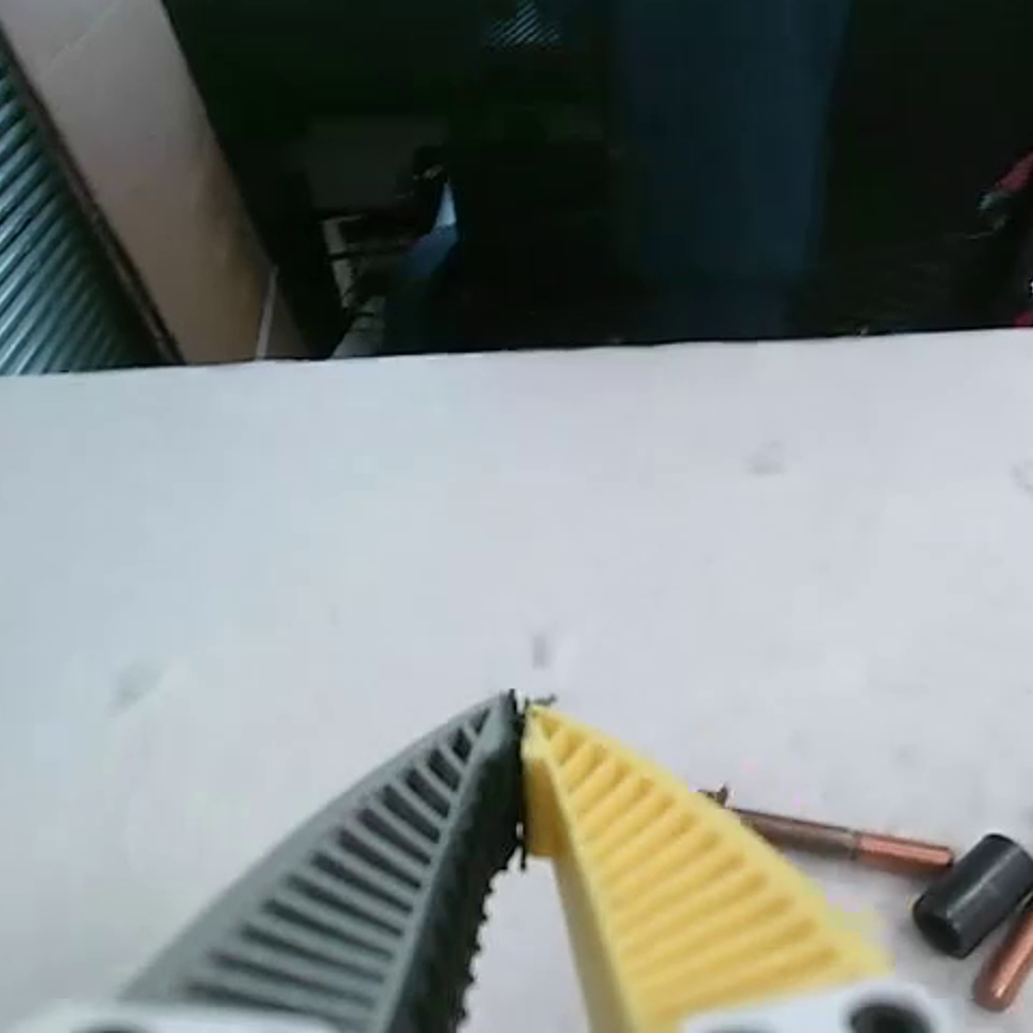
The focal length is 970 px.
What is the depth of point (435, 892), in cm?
9.3
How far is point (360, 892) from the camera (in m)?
0.09
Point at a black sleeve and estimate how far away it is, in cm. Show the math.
Location: (975, 894)
Endpoints: (927, 939), (1025, 851)
Size in pixels = sqrt((1025 - 927)^2 + (939 - 851)^2) = 132 px
Physical size ≈ 3.5 cm
Depth = focal length * physical size / size in pixels = 970 * 3.5 / 132 = 25.7 cm
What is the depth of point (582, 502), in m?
0.38
